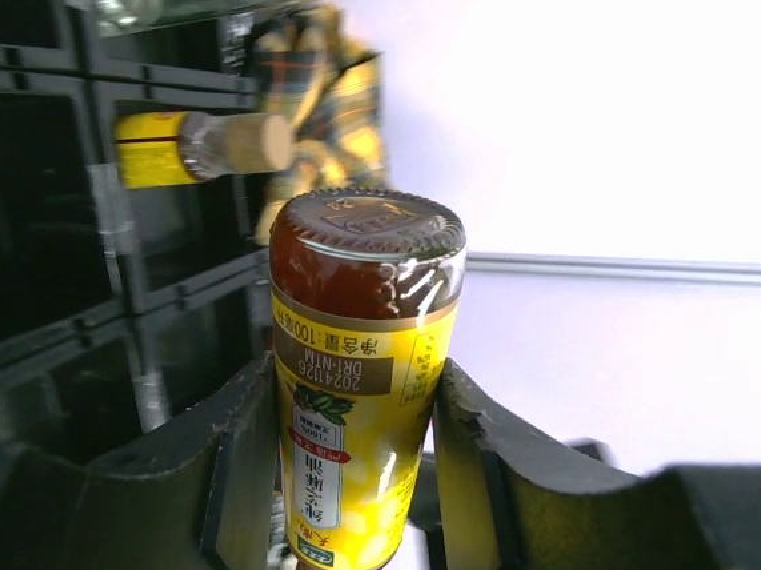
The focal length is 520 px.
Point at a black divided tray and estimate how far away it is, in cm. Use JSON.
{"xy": [28, 279], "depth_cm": 29.9}
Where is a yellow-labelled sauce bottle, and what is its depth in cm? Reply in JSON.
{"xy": [367, 261], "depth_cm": 9.6}
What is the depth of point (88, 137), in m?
0.252
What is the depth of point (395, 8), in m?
0.543
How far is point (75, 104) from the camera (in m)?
0.244
